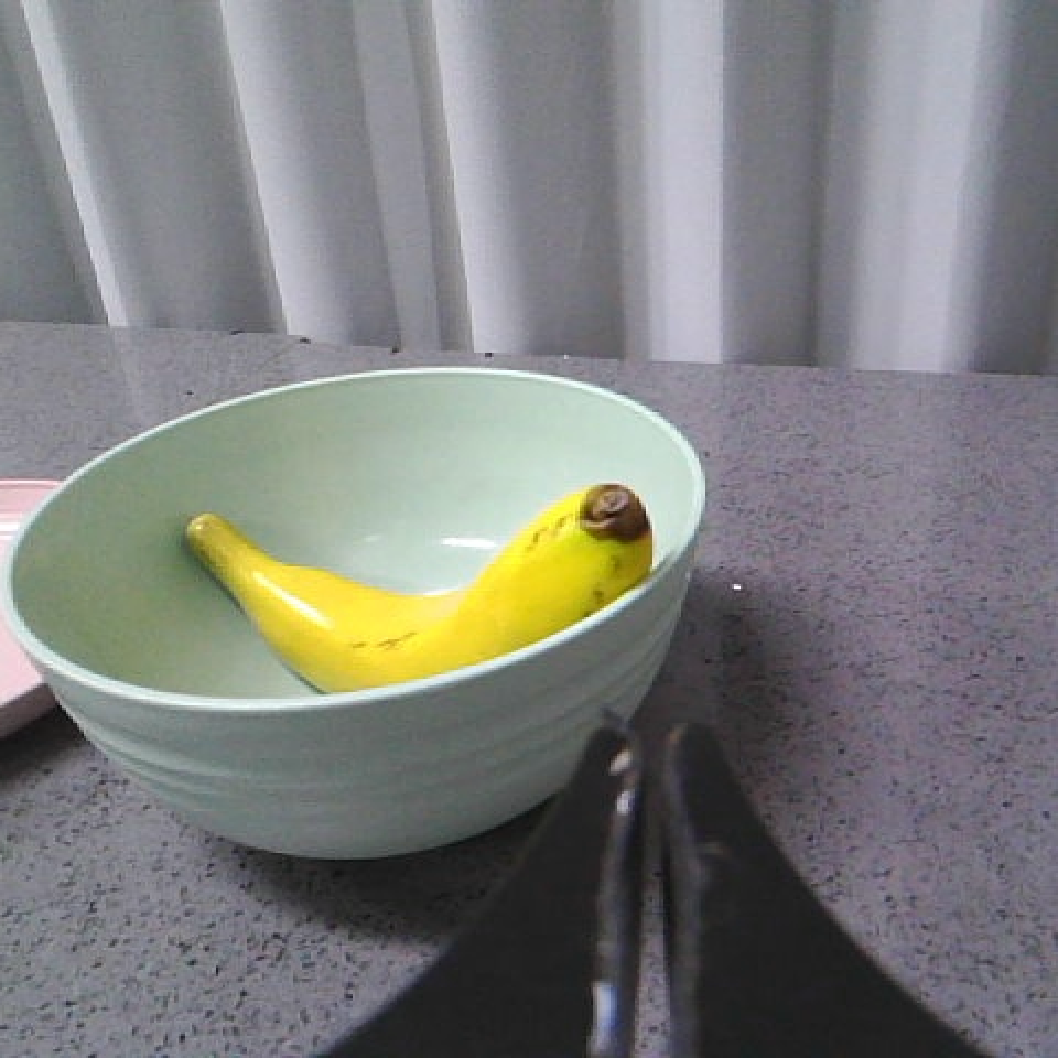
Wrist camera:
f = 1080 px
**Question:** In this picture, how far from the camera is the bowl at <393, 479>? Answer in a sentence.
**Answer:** Measured from the camera, the bowl at <393, 479> is 40.9cm away.

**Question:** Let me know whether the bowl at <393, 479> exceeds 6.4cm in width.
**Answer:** yes

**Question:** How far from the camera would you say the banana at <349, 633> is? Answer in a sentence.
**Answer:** Measured from the camera, the banana at <349, 633> is 34.1cm away.

